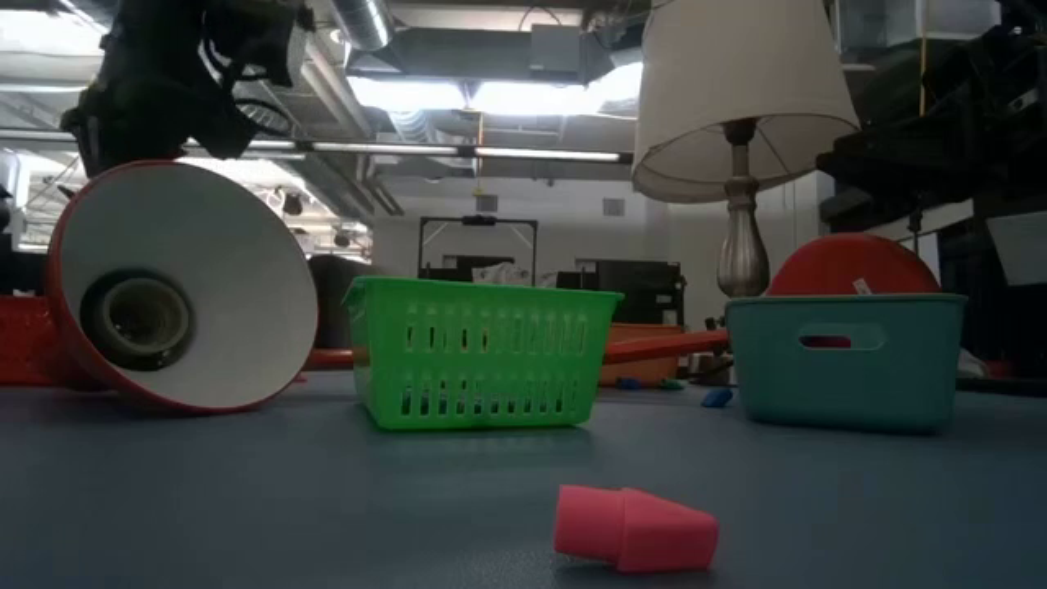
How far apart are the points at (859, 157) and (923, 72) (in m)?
0.11
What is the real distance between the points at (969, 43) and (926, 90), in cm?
4.6
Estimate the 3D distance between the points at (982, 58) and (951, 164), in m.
0.09
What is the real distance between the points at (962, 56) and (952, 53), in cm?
1.2
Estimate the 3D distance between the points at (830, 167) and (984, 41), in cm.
12.4
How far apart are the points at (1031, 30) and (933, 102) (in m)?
0.07
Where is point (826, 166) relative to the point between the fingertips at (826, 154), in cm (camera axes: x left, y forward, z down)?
-0.7, 1.1, 0.6
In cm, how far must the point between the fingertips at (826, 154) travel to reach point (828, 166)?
1.5
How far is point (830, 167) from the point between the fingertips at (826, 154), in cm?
1.6
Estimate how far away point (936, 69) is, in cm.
40.6
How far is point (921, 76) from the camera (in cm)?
41.8
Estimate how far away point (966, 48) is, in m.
0.38
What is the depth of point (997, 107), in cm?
36.3
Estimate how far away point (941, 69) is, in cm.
40.2
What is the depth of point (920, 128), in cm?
36.7
